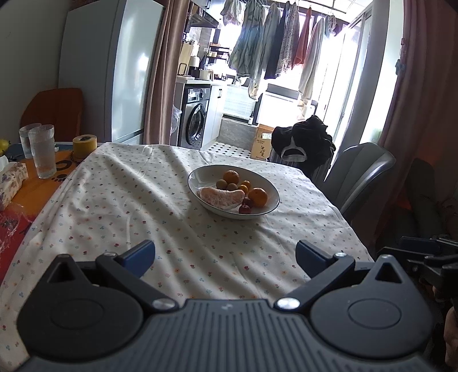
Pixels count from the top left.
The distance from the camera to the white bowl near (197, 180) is 48.2 cm.
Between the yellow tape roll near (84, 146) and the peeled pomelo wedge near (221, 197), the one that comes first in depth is the peeled pomelo wedge.
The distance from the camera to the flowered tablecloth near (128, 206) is 38.8 cm.
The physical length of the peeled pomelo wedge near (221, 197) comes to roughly 9.2 cm.
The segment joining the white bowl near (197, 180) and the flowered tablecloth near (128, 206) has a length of 16.7 cm.
